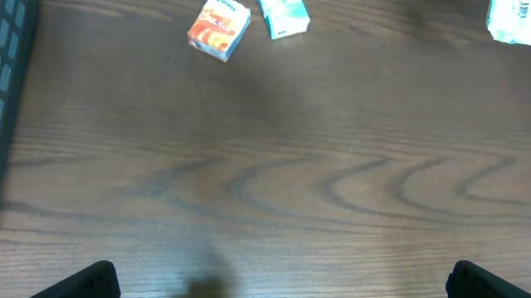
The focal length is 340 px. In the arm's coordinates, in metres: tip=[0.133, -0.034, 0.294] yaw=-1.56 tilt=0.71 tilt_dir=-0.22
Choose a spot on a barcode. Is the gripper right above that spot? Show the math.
Barcode: pixel (523, 13)
Where the gripper would land: (225, 252)
Error right in the picture ≈ 0.231 m
Error up in the picture ≈ 0.201 m
Picture right, in the arm's axes = (cos(yaw), sin(yaw)) = (cos(-1.56), sin(-1.56)) = (0.011, -1.000)
Picture up, in the arm's axes = (-sin(yaw), cos(yaw)) = (1.000, 0.011)
Move = error right × picture right + error up × picture up = 0.231 × (0.011, -1.000) + 0.201 × (1.000, 0.011) = (0.204, -0.229) m
New position = tip + move = (0.133, -0.034) + (0.204, -0.229) = (0.337, -0.263) m
Distance to move = √(0.204² + (-0.229)²) = 0.307 m
Lined up (within 0.02 m)? 0.307 ≥ 0.02, so no
